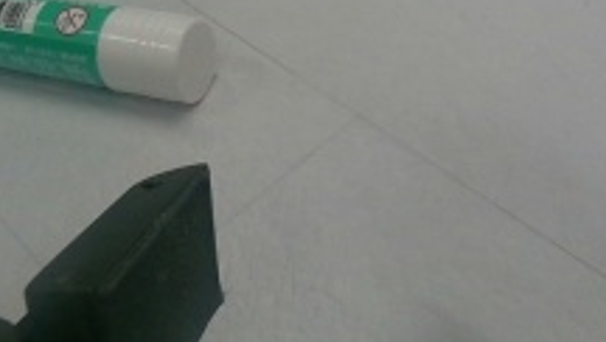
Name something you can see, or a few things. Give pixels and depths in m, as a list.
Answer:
- glue stick [57, 40]: 0.187 m

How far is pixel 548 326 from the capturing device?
0.454 ft

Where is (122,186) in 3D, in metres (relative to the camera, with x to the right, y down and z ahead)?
(-0.050, 0.004, 0.179)

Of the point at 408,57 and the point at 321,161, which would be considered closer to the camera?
the point at 321,161

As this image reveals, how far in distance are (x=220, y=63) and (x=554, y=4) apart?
120 millimetres

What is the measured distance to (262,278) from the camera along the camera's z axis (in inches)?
6.11

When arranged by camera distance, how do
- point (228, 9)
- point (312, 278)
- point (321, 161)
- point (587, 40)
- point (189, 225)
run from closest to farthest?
1. point (189, 225)
2. point (312, 278)
3. point (321, 161)
4. point (587, 40)
5. point (228, 9)

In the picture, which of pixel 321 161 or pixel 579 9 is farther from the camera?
pixel 579 9

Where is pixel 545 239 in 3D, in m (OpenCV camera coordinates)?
(0.063, 0.018, 0.153)

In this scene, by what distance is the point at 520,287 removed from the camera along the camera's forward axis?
145 mm

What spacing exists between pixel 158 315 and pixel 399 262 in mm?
86

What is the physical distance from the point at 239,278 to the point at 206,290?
0.062m

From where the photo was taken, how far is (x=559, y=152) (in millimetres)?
169

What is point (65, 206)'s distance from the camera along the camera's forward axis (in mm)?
176

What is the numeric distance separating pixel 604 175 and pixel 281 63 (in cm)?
10.7

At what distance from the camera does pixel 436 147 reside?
0.176 meters

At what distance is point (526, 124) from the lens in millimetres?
177

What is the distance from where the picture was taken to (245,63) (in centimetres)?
20.6
